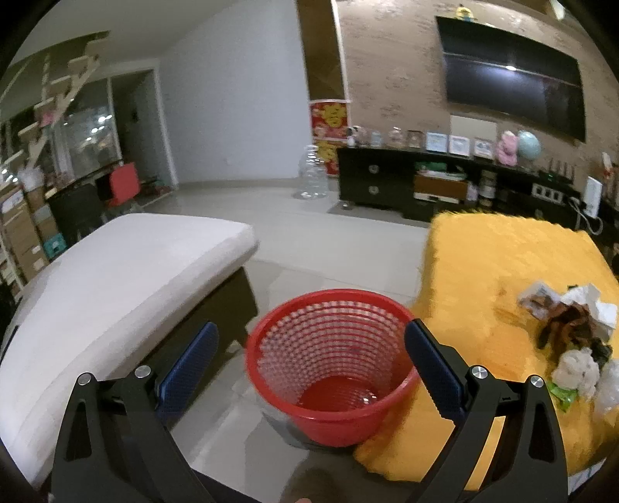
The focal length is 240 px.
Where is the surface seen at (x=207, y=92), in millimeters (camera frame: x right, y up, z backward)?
(-1175, 1907, -2089)

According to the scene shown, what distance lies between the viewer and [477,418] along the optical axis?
0.140 feet

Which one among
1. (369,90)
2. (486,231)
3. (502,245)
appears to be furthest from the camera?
(369,90)

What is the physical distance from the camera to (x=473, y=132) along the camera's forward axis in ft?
4.07

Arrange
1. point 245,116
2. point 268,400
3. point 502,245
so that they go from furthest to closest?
1. point 245,116
2. point 502,245
3. point 268,400

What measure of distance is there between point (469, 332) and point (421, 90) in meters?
1.77

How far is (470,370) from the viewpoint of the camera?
0.06 metres

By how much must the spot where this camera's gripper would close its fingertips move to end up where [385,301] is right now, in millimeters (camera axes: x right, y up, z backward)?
(105, -25, -184)

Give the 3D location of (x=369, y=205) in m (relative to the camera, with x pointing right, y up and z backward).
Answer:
(0.416, 0.366, -1.619)

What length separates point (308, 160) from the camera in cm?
180.8

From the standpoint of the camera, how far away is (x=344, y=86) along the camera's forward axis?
151.5cm

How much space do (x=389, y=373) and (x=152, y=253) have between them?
1.767 feet

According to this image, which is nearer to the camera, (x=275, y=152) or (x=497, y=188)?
(x=497, y=188)

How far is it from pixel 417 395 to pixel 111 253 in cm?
73.1

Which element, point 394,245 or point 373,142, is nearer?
point 394,245

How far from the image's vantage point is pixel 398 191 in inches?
54.84

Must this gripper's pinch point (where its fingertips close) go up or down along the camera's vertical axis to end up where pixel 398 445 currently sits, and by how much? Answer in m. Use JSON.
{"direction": "down", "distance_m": 0.139}

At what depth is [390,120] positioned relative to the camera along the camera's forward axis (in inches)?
60.16

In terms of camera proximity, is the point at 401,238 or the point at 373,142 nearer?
the point at 401,238

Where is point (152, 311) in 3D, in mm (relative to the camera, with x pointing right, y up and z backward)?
(-270, -92, -339)

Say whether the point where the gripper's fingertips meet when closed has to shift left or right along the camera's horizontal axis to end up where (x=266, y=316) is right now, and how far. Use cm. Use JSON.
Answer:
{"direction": "left", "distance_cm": 5.8}

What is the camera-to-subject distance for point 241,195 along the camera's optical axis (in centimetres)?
226.8

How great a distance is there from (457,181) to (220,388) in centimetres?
157.2

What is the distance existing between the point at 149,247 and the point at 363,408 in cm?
56.0

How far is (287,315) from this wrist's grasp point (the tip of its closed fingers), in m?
0.21

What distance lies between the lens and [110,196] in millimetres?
1580

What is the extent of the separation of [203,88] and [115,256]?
8.722ft
